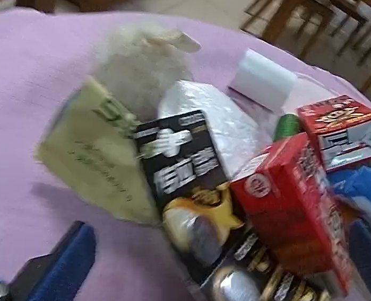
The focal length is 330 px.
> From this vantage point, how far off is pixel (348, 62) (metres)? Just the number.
2.76
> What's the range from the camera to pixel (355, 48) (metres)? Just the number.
3.10
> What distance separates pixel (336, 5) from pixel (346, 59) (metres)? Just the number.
0.56
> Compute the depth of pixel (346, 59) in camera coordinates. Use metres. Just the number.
2.80
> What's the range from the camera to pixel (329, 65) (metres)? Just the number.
2.51
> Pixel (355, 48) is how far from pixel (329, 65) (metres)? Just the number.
0.96
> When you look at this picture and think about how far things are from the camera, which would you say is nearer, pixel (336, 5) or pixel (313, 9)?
pixel (313, 9)
